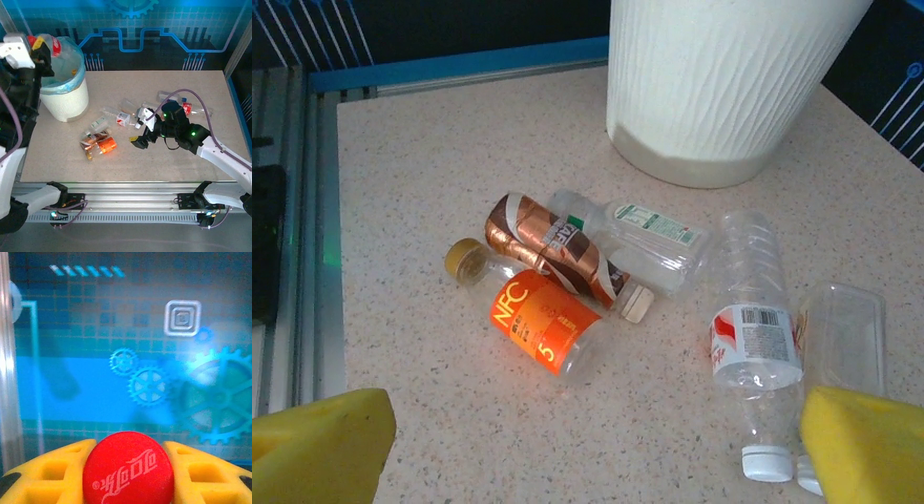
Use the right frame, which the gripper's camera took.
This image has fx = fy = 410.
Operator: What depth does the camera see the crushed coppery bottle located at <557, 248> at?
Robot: 0.357 metres
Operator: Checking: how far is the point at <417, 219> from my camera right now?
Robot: 0.433 metres
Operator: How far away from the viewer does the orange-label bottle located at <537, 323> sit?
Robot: 0.311 metres
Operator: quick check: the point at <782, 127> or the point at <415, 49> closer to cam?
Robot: The point at <782, 127>
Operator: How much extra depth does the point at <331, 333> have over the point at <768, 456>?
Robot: 0.080 metres
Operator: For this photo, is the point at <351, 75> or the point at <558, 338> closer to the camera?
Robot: The point at <558, 338>
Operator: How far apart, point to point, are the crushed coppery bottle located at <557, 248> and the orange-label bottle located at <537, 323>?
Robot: 0.075 metres
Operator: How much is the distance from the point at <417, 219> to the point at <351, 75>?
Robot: 0.325 metres
